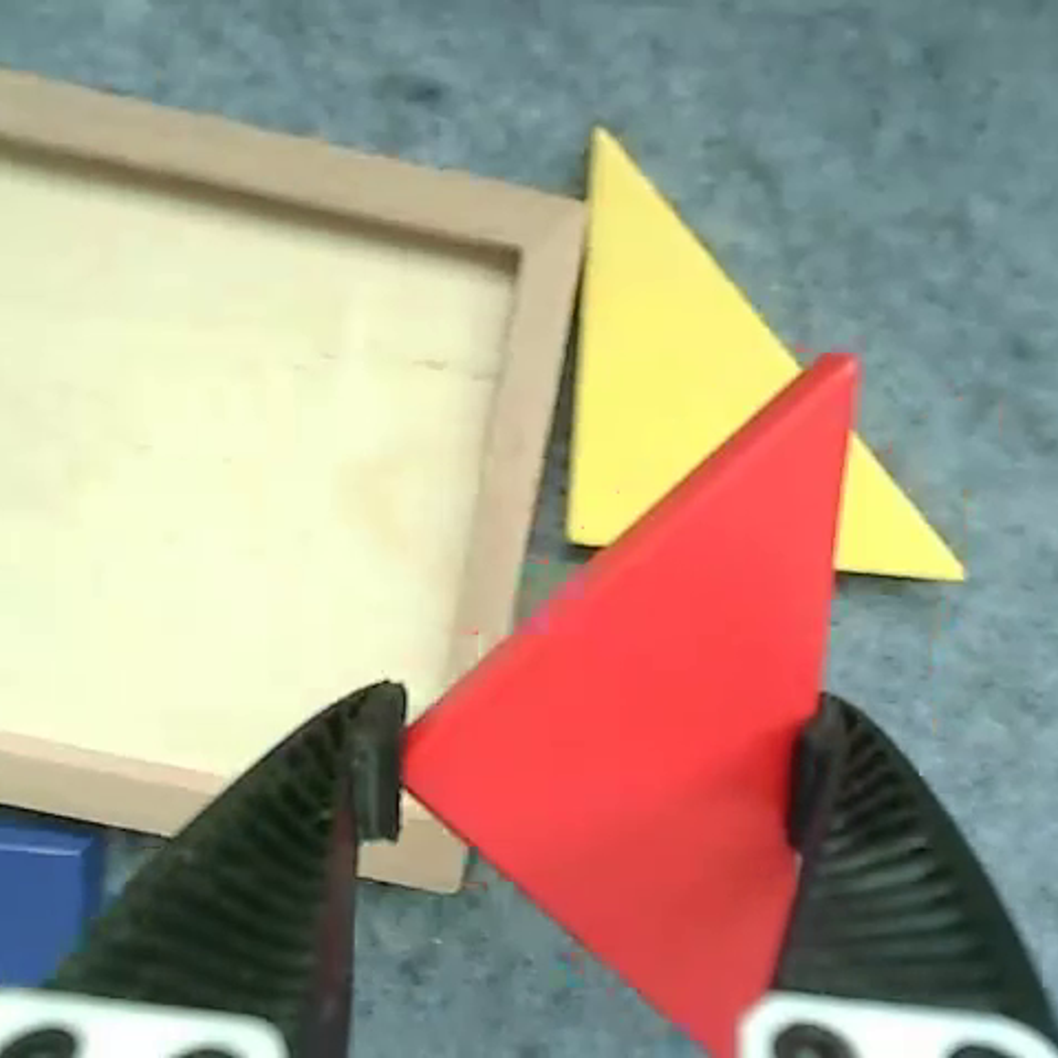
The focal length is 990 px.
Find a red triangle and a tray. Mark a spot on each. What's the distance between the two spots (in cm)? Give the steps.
Red triangle: at (668, 730), depth ≈ 11.7 cm
Tray: at (536, 422), depth ≈ 16.7 cm
Offset in the image plane ≈ 4.5 cm
Depth offset = 16.7 - 11.7 = 5.0 cm
Distance = √(offset in the image plane² + depth offset²) = √(4.5² + 5.0²) = 6.7 cm
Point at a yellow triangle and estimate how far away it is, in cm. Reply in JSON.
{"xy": [657, 397], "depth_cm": 16.7}
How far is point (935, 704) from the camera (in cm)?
18.0
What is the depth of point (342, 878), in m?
0.093
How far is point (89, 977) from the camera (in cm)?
7.6
